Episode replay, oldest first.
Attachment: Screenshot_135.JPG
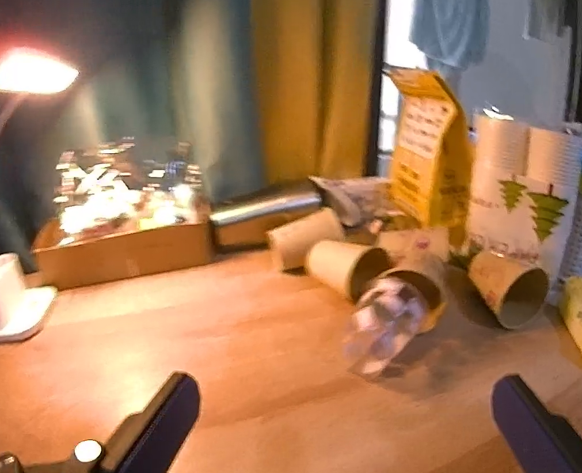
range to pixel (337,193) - 0.521 metres
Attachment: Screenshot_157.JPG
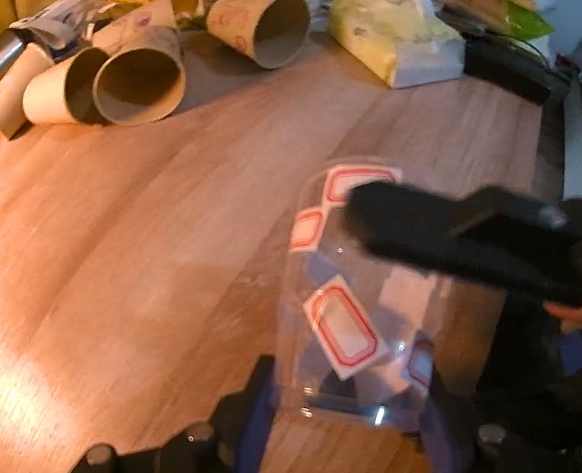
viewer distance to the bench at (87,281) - 0.196 metres
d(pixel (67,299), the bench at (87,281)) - 0.019 metres
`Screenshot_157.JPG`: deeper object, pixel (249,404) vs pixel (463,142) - pixel (463,142)
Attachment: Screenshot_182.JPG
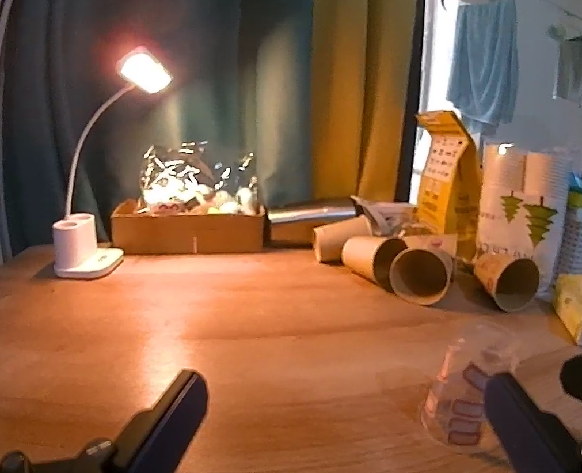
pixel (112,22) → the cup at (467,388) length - 0.715 metres
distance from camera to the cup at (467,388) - 0.182 metres
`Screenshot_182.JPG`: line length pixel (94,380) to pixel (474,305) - 0.433 metres
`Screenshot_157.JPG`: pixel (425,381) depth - 0.091 metres
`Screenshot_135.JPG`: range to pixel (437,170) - 0.441 metres
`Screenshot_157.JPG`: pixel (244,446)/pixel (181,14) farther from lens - pixel (181,14)
